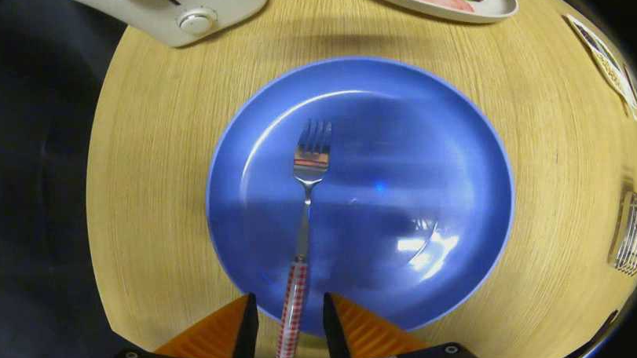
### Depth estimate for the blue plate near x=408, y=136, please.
171 millimeters

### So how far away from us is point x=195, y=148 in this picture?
213 millimeters

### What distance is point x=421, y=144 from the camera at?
169 millimeters

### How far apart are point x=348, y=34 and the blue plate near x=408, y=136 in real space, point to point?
117 millimeters

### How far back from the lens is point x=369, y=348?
80 millimeters

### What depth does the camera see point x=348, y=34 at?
190 millimeters

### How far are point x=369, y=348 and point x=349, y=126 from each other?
155 millimeters

